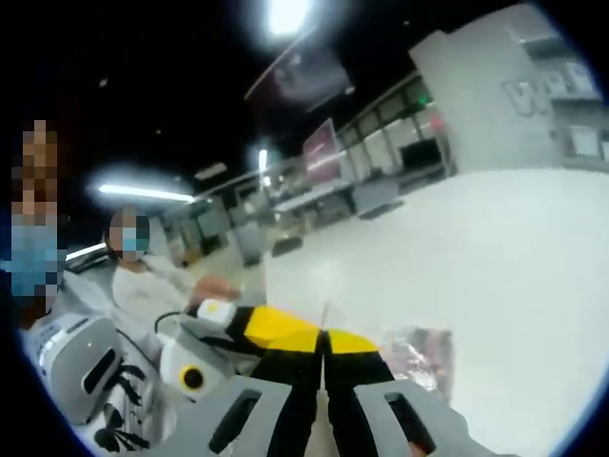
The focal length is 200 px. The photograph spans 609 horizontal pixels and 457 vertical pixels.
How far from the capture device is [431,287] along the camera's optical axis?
209 mm

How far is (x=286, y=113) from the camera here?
0.73 metres

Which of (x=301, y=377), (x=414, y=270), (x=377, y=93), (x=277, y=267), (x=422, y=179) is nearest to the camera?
(x=301, y=377)

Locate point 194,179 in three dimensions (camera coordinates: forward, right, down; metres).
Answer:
(4.012, -2.930, -1.375)

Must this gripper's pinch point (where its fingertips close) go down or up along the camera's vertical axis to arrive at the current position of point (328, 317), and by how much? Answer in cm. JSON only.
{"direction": "down", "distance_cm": 4.1}

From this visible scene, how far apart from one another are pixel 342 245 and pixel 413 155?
3.20 meters

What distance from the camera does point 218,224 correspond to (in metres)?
4.04

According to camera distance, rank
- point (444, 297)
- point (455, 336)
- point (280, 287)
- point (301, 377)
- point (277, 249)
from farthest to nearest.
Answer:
point (277, 249) > point (280, 287) > point (444, 297) > point (455, 336) > point (301, 377)

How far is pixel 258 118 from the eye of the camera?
33.62 inches

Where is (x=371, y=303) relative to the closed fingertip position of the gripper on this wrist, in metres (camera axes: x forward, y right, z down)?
(0.101, 0.053, 0.024)

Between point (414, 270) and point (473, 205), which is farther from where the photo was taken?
point (473, 205)

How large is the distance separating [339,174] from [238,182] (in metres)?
4.05

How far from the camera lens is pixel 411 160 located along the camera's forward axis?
3.00 metres

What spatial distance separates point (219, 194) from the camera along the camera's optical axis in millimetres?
4038

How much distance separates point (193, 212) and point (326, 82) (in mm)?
4383

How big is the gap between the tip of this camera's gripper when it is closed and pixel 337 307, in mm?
125

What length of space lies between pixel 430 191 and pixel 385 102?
3765 millimetres

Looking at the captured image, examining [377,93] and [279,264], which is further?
[377,93]

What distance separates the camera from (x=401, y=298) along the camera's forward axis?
8.44 inches

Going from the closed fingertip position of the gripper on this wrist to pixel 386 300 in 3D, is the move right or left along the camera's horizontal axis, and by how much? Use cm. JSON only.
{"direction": "right", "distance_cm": 7.0}

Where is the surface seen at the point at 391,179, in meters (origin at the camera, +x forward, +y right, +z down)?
(2.201, 0.863, -0.680)

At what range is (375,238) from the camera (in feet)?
1.45

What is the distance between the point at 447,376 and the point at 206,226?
4.65 m

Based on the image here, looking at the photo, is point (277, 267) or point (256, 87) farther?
point (256, 87)

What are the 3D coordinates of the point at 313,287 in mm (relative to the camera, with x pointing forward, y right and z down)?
(325, -7, 81)

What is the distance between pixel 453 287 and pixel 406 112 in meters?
4.09

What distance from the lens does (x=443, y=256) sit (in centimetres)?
25.9
